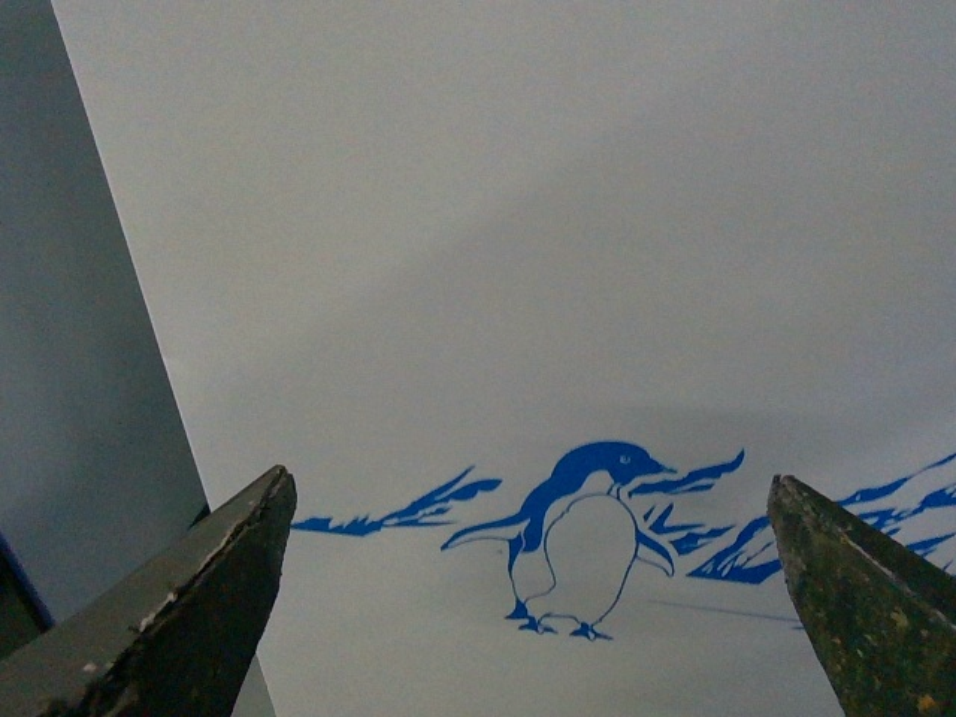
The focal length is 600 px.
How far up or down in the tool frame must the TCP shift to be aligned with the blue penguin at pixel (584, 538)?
Down: 0.127 meters.
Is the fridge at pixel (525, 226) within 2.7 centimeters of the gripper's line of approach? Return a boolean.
True
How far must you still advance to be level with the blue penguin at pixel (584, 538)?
0.112 meters.
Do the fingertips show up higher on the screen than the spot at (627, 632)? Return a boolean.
True.
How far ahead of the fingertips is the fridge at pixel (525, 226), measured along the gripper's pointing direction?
0.123 meters.
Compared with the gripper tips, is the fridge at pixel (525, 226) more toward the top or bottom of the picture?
Top.
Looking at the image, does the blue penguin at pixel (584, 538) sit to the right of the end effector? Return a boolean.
True
